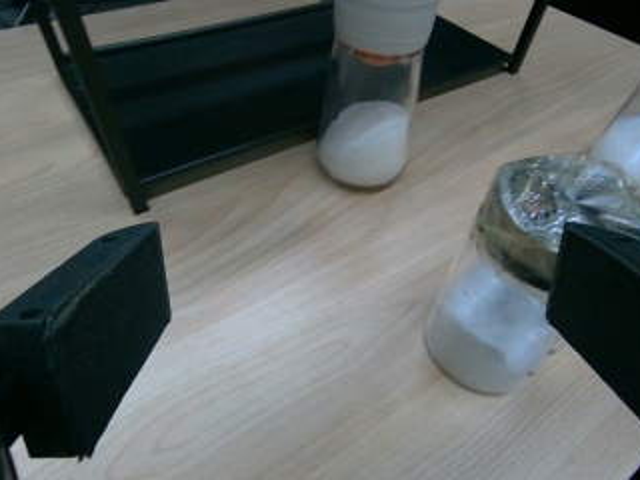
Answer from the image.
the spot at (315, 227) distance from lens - 0.293 m
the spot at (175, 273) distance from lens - 0.259 m
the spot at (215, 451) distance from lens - 0.194 m
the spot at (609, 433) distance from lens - 0.209 m
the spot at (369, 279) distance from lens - 0.265 m
